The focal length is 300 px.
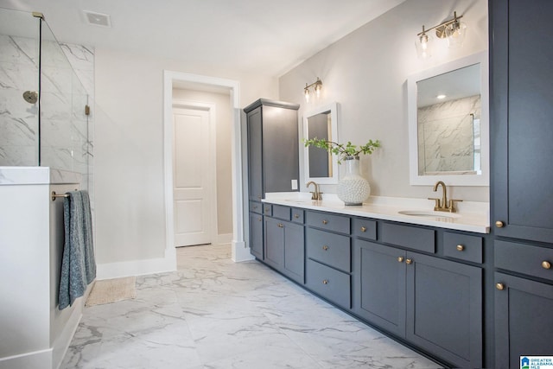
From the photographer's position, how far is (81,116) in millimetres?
3244

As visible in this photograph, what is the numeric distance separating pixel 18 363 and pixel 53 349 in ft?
0.48

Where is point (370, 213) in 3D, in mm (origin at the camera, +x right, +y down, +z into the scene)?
(645, 202, 2074)

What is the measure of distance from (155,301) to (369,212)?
80.7 inches

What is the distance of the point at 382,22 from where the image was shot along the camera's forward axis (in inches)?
106

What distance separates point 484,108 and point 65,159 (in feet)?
11.3

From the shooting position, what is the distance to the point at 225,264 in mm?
3893

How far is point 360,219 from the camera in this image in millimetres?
2174

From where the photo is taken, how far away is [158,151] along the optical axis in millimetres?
3676

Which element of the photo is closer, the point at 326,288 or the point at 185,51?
the point at 326,288

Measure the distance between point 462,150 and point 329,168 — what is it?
1.47 meters

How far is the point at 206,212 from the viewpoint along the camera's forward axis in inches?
204

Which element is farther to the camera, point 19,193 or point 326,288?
point 326,288

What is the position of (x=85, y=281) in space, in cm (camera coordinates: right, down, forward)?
(-124, 63, 195)

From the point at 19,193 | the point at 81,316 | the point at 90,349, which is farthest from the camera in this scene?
the point at 81,316

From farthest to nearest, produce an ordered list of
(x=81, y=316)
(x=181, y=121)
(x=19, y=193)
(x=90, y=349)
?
1. (x=181, y=121)
2. (x=81, y=316)
3. (x=90, y=349)
4. (x=19, y=193)

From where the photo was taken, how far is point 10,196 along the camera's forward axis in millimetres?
1605

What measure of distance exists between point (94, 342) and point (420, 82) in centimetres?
302

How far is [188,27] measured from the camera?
117 inches

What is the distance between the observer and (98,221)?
3408 millimetres

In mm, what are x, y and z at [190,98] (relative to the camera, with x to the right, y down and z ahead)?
(-1407, -1400, 4938)

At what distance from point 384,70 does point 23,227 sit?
2829 mm

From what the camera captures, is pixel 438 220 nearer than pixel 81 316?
Yes
